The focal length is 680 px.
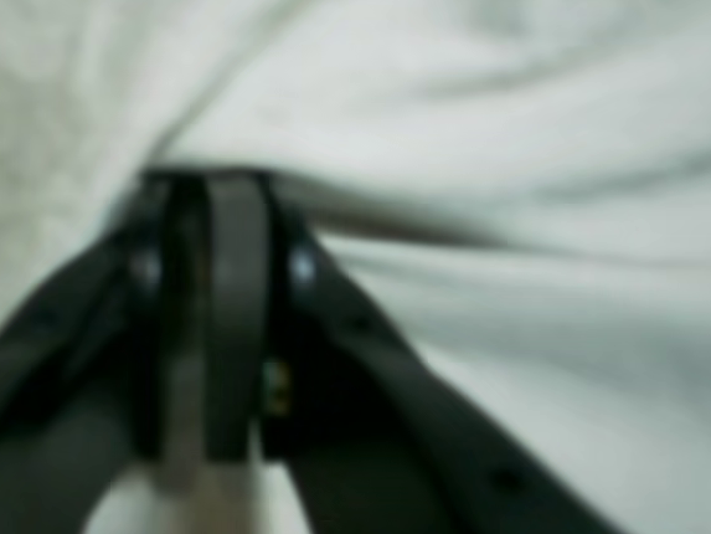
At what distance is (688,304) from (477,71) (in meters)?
0.060

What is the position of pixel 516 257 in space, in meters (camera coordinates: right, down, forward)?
(0.029, -0.002, 0.136)

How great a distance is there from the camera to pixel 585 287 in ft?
0.456

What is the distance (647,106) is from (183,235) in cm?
8.9

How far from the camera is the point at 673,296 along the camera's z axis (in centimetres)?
14.4

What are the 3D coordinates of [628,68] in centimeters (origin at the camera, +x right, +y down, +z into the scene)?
(4.8, -3.6, 13.7)

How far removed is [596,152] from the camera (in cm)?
13.6

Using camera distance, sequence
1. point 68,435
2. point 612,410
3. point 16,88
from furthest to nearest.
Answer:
point 612,410, point 16,88, point 68,435

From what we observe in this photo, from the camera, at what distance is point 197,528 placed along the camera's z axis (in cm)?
11.9

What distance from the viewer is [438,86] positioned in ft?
0.424

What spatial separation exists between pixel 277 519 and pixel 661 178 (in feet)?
0.315

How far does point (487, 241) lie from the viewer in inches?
5.29

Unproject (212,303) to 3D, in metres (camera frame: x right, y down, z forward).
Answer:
(-0.020, 0.005, 0.094)

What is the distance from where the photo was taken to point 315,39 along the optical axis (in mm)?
122

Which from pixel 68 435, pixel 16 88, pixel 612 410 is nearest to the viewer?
pixel 68 435

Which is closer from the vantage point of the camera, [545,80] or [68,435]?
[68,435]

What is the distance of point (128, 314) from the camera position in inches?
3.56

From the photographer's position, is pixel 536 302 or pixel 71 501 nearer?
pixel 71 501

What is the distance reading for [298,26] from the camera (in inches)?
4.76

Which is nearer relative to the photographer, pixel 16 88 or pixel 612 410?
pixel 16 88

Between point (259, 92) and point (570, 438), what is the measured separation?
0.301 feet

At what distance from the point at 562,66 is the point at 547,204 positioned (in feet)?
0.083
